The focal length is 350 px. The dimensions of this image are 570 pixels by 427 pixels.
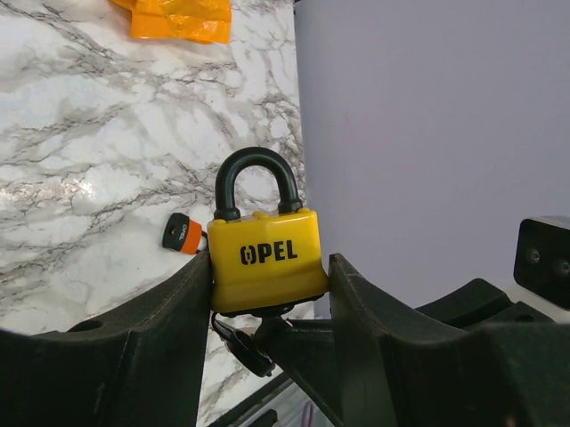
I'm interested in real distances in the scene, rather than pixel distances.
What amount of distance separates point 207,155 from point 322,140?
11.80 inches

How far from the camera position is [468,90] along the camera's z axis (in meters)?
0.560

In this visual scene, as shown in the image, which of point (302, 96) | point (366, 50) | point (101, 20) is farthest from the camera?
point (302, 96)

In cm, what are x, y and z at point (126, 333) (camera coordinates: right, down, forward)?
(-3.1, 2.3, 6.8)

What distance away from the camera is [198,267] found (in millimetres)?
124

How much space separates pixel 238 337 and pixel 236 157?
0.075m

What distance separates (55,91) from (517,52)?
61.3 cm

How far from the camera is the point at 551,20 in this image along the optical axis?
19.39 inches

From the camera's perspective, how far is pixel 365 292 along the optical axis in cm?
9.9

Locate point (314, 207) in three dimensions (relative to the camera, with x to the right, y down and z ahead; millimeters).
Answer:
(58, -21, 741)

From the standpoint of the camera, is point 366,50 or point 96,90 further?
point 366,50

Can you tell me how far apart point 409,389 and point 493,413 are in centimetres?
2.2

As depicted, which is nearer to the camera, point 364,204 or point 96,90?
point 96,90

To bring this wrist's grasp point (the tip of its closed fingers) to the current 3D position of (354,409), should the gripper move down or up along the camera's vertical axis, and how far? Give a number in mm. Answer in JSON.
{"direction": "down", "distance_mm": 27}

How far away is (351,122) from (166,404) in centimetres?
66.0

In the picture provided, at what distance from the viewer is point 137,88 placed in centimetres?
40.7

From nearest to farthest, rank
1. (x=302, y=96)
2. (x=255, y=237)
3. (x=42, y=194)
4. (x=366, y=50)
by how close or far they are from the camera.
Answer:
1. (x=255, y=237)
2. (x=42, y=194)
3. (x=366, y=50)
4. (x=302, y=96)

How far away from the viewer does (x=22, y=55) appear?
1.040 ft

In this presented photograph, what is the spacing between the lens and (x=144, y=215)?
1.347ft

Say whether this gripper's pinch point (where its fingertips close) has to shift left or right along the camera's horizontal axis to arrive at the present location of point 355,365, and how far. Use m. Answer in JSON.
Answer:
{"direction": "right", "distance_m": 0.022}

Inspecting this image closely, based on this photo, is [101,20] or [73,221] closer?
[73,221]

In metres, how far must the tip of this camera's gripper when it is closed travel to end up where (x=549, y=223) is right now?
0.153

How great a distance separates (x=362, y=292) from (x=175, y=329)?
2.02 inches

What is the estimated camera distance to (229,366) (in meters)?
0.514

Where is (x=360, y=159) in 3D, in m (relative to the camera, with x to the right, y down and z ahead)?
(0.141, -0.113, 0.675)

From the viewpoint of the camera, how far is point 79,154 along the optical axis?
1.160ft

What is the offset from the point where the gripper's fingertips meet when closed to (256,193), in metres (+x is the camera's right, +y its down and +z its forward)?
(-0.045, -0.059, 0.423)
